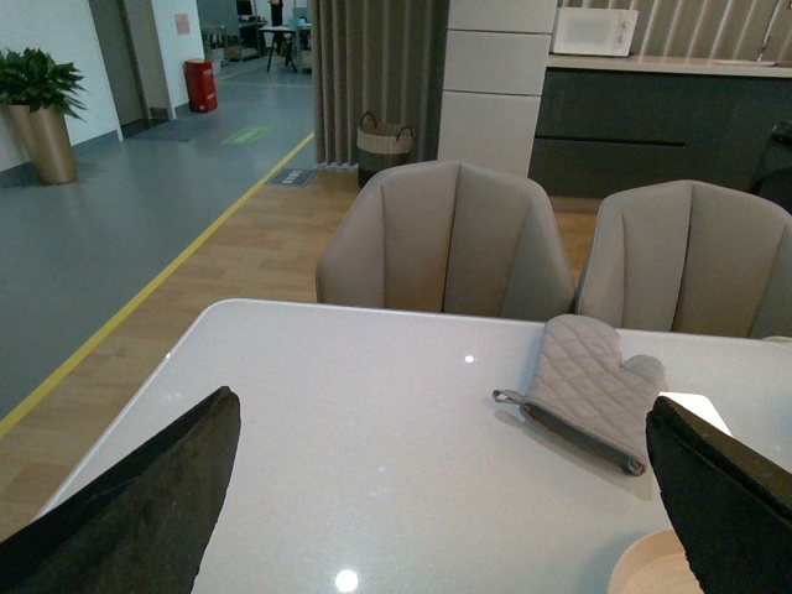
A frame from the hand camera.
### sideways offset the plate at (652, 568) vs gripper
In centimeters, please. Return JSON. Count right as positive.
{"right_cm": 21.1}

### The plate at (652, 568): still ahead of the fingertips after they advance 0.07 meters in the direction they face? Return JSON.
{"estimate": true}

